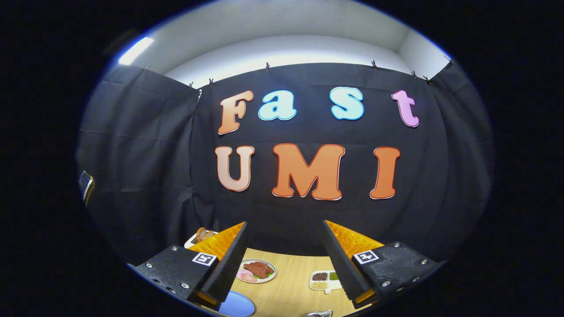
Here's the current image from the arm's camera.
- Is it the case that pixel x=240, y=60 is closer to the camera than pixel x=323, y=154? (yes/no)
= No
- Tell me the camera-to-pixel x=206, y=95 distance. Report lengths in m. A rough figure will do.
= 0.91
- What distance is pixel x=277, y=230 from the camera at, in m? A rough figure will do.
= 0.75
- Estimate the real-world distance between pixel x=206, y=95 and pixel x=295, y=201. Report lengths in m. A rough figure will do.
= 1.12
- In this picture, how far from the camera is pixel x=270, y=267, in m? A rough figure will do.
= 0.50
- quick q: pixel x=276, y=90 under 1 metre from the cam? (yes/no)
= Yes
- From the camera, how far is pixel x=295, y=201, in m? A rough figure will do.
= 0.72
